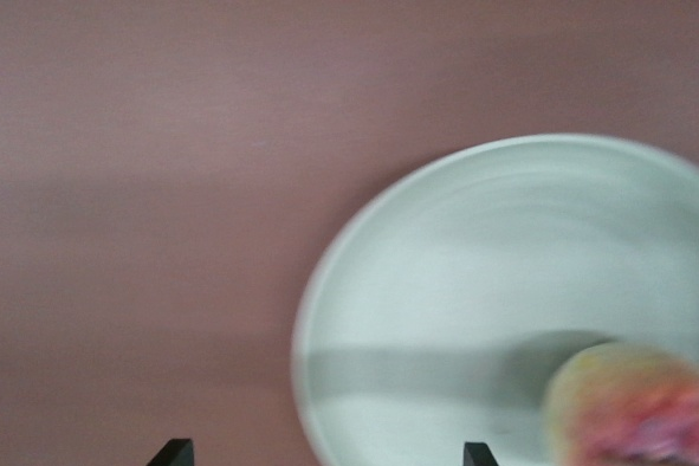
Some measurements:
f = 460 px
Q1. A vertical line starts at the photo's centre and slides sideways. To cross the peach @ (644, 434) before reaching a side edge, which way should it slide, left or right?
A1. right

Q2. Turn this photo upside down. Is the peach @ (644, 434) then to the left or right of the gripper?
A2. left

